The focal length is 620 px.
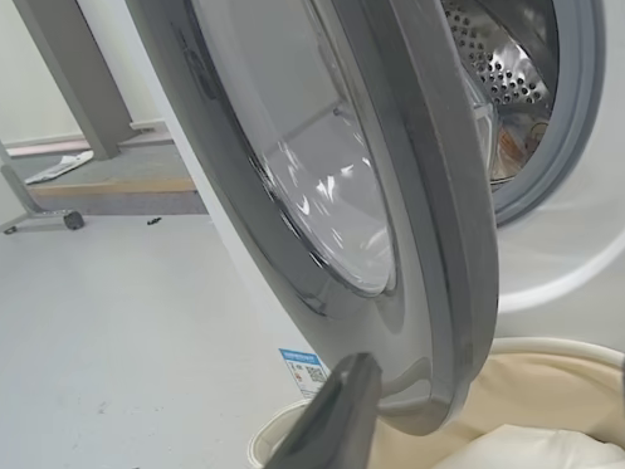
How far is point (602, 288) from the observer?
0.488 meters

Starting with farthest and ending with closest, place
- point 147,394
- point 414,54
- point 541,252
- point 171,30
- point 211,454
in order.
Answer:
point 147,394 → point 211,454 → point 171,30 → point 541,252 → point 414,54

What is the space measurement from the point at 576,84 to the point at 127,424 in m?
0.965

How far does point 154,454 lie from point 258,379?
7.49 inches

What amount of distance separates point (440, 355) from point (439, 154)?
104 millimetres

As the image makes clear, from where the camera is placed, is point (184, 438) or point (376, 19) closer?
point (376, 19)

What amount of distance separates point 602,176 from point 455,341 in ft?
0.847

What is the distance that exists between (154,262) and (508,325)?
138.7cm

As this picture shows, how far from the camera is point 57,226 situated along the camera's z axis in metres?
2.467

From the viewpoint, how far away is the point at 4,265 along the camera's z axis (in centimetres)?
227.8

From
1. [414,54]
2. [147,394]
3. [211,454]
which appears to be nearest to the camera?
[414,54]

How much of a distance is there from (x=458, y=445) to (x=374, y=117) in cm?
48.9

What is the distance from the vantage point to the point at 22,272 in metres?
2.164

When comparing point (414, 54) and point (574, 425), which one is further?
point (574, 425)

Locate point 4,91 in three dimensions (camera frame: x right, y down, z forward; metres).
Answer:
(-1.131, -0.534, 2.816)

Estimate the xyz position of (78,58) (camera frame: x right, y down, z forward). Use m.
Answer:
(-0.781, -0.603, 2.520)

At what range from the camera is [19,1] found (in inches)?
94.09

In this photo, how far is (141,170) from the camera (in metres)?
2.289

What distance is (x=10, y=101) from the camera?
2836mm

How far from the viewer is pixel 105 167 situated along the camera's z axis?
8.324 ft

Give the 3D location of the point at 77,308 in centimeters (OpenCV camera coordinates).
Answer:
(-55.3, 18.9, 172.6)

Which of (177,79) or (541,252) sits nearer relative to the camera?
(541,252)

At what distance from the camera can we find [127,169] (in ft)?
7.833
